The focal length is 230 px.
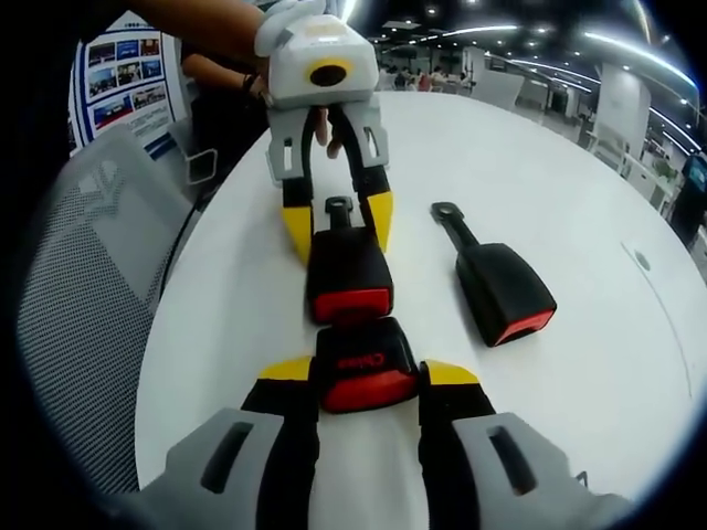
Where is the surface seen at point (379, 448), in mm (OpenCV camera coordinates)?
(9, 94, 90)

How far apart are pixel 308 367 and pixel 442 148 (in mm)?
420

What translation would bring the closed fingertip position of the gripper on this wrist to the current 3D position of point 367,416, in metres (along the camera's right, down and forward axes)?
(-0.001, 0.019, -0.022)

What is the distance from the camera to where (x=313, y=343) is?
136 millimetres

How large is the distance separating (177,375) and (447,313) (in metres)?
0.198

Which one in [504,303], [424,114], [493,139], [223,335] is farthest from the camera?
[424,114]

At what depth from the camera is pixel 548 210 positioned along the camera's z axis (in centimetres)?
23.4

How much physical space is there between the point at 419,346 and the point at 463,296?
51 mm

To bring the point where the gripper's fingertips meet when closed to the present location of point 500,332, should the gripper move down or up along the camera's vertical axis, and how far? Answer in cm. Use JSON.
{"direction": "up", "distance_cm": 2.1}

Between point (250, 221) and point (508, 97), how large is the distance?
4.837 ft

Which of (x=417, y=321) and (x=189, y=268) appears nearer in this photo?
(x=417, y=321)

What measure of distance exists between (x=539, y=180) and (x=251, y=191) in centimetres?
46.3

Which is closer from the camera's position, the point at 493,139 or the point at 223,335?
the point at 223,335

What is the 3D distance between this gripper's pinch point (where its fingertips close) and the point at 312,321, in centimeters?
4.8

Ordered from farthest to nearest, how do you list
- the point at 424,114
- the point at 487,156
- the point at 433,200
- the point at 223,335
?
the point at 424,114
the point at 487,156
the point at 433,200
the point at 223,335

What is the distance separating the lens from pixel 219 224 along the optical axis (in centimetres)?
24.1

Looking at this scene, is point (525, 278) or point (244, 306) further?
point (244, 306)

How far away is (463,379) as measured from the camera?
0.082m

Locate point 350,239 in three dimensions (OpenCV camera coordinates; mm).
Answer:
(-8, -17, 169)

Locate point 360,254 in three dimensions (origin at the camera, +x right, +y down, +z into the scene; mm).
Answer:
(0, -5, 154)

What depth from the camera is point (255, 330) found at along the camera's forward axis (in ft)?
0.470

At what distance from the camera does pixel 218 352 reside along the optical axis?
0.130m

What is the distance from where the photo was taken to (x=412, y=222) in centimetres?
21.8

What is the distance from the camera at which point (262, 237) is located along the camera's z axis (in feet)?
0.705

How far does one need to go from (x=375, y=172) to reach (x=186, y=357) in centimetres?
20.5

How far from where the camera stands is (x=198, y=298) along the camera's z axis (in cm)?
16.3

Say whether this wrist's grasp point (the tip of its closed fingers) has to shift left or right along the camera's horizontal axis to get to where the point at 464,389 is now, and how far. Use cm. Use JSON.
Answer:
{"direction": "right", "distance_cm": 3.6}
